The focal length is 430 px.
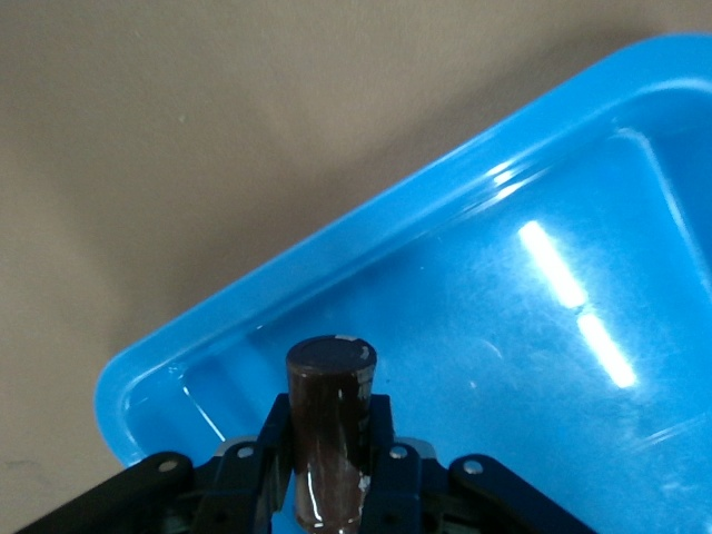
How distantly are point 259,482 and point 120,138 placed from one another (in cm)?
14.2

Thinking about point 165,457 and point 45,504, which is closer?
point 165,457

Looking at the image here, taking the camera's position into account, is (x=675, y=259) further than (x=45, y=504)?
No

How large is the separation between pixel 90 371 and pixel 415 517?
0.606 feet

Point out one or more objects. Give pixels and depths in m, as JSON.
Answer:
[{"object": "electrolytic capacitor", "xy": [329, 434], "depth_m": 0.135}, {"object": "tray", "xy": [367, 234], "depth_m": 0.135}]

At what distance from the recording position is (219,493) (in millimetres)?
95

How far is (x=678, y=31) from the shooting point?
0.456 ft

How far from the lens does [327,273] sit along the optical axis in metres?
0.141

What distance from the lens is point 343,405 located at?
135mm

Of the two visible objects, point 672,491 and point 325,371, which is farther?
point 672,491

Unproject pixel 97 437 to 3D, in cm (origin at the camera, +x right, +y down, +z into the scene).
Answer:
(-13.4, 8.5, 21.8)

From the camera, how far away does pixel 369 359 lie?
14.3cm

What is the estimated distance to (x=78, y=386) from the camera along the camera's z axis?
0.210 metres

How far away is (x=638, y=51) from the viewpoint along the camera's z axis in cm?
11.3

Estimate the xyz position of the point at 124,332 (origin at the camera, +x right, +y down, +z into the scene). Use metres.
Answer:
(-0.108, 0.028, 0.197)

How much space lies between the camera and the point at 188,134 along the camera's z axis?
0.167 meters

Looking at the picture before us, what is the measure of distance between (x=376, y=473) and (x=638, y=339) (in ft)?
0.405

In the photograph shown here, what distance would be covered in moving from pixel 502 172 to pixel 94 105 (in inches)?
6.14
